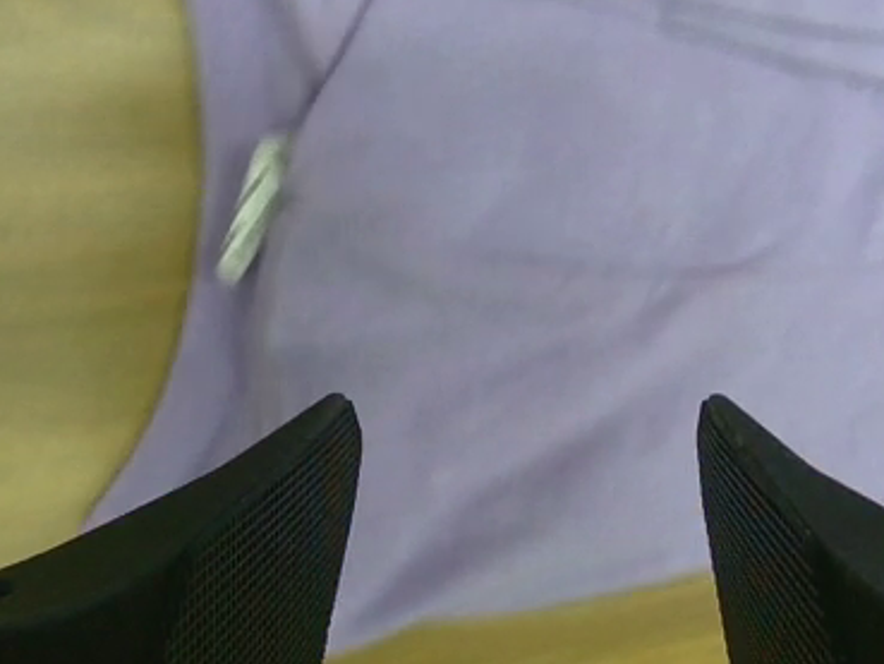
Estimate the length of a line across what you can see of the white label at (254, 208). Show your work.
Physical span ≈ 3.4 cm
Endpoints: (229, 285), (279, 137)
Span in the image = √((279 - 229)² + (285 - 137)²) = 156 px
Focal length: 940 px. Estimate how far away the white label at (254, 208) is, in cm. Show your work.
Distance = focal length × physical span / span in the image = 940 × 3.4 / 156 = 20.5 cm
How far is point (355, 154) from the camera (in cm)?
20.4
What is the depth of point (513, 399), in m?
0.23
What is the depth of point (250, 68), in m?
0.20
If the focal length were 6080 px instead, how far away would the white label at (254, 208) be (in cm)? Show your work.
Distance = focal length × physical span / span in the image = 6080 × 3.4 / 156 = 132.5 cm
